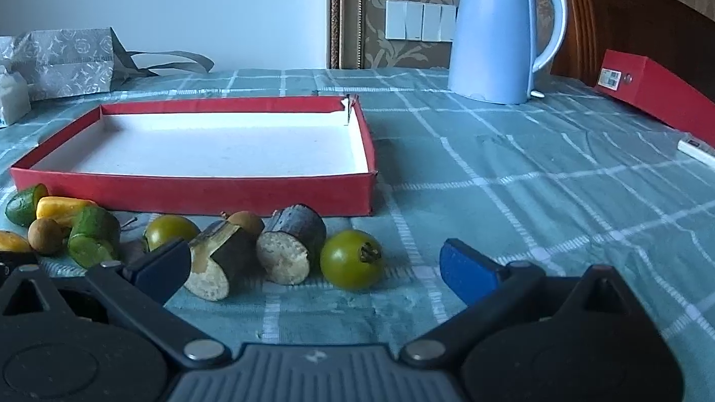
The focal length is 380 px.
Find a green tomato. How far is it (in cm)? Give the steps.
Location: (351, 258)
Opposite edges: (319, 260), (382, 260)
Apparent size = 382 - 319 = 63 px
True size ~ 3.4 cm
Distance = focal length * true size / apparent size = 380 * 3.4 / 63 = 20.5 cm
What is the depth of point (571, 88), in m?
0.682
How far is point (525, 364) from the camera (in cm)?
4.7
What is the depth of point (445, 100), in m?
0.559
